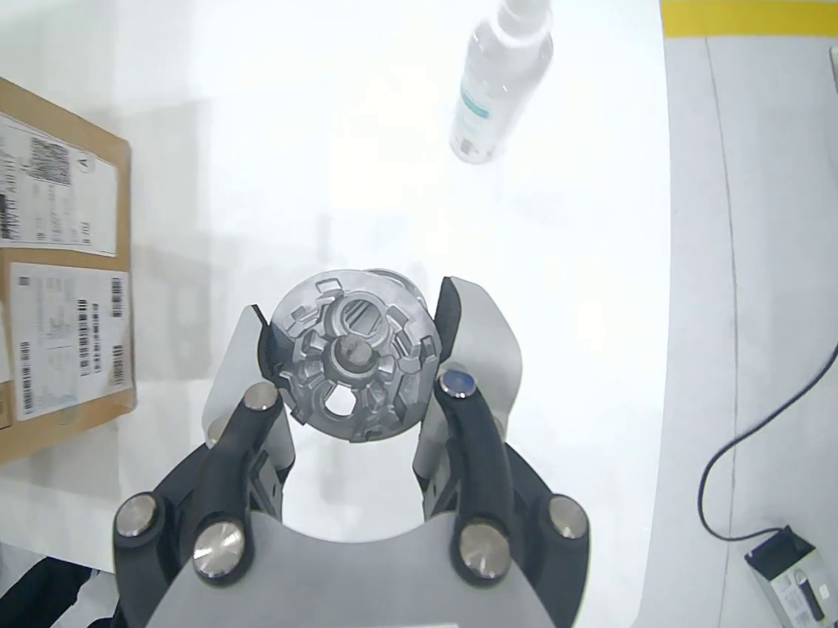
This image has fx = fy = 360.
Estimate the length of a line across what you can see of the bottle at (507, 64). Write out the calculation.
Real span ~ 3.7 cm
Edge pixels: (468, 42), (539, 82)
Apparent span = sqrt((539 - 468)**2 + (82 - 42)**2) = 81 px
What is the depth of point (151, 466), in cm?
30.5
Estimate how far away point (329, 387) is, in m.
0.108
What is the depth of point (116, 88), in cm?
29.8
